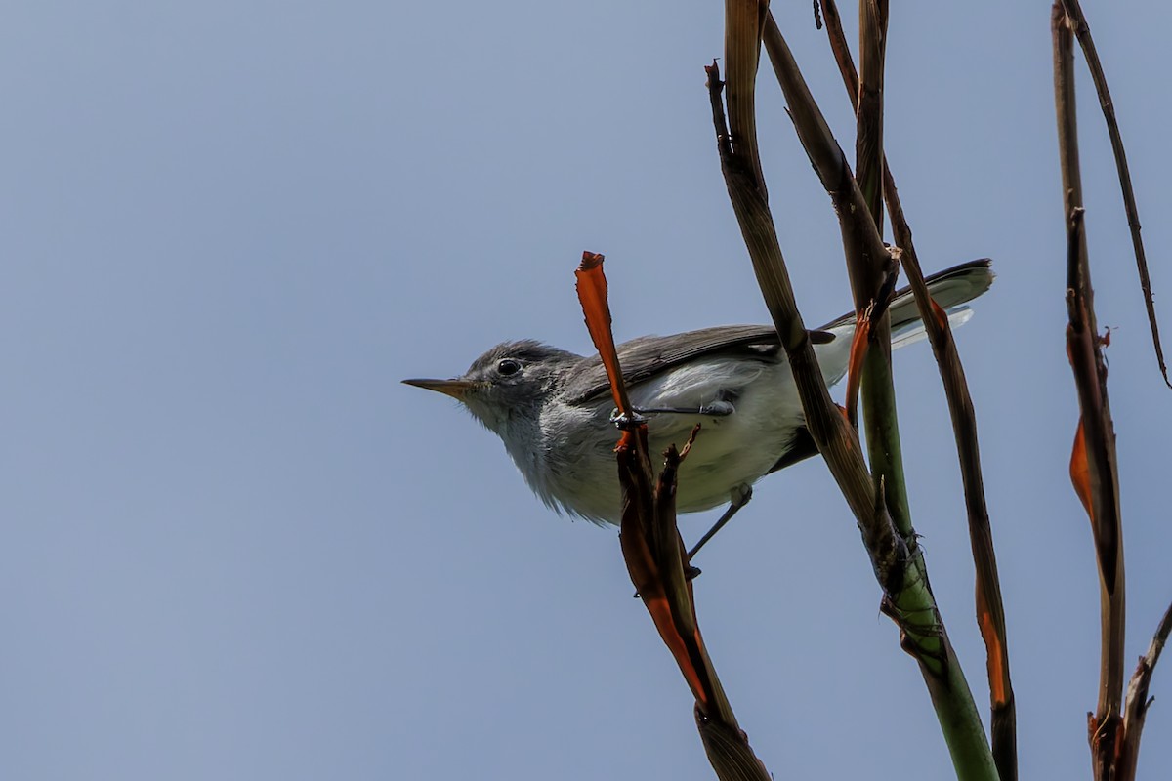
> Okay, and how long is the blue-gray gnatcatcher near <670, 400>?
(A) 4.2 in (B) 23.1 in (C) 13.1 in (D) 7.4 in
(A) 4.2 in
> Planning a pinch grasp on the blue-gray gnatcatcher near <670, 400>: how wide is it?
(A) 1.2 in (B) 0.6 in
(A) 1.2 in
